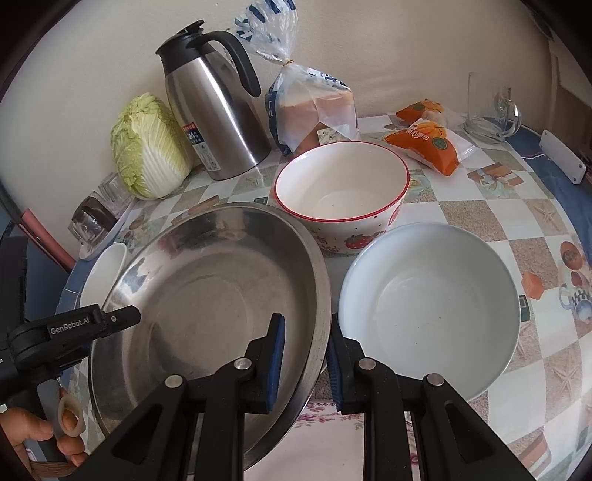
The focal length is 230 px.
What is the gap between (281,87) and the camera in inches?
9.14

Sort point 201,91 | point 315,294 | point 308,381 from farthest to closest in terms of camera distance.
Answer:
point 201,91 > point 315,294 > point 308,381

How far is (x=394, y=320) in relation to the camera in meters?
0.143

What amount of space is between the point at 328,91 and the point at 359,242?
0.208 meters

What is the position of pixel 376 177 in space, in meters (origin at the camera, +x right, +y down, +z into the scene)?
(0.076, -0.082, 0.204)

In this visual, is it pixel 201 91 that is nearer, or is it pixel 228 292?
pixel 228 292

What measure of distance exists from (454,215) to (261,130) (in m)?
0.319

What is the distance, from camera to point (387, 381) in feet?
0.216

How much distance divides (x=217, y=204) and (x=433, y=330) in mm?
307

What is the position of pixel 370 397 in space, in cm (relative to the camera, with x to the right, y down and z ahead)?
(2.3, 4.4, 6.1)

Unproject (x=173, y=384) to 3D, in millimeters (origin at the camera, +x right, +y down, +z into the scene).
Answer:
(-44, 43, 62)

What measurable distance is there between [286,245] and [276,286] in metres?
0.032

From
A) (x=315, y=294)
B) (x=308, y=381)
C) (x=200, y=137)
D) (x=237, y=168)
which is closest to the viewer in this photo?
(x=308, y=381)

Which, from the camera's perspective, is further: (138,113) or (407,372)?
(138,113)

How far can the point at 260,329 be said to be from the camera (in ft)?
0.517

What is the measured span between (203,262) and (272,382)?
16.7 centimetres

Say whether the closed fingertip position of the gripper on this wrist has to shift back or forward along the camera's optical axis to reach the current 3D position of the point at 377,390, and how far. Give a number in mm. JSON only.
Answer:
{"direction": "back", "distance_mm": 67}

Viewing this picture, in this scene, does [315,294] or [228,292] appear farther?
[228,292]

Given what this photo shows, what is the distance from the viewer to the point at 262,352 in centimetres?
8.6

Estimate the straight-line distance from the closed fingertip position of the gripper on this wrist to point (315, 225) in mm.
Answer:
69

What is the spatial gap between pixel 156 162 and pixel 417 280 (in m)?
0.416

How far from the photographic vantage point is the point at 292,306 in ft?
0.512

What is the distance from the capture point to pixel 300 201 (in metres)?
0.219

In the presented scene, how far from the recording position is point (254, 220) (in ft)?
0.621

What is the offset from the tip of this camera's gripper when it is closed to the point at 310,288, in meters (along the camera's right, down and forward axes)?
(0.006, -0.020, 0.008)

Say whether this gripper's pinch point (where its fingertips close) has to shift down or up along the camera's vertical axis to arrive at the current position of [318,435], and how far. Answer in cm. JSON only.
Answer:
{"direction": "down", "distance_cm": 8.0}

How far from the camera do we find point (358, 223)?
149mm
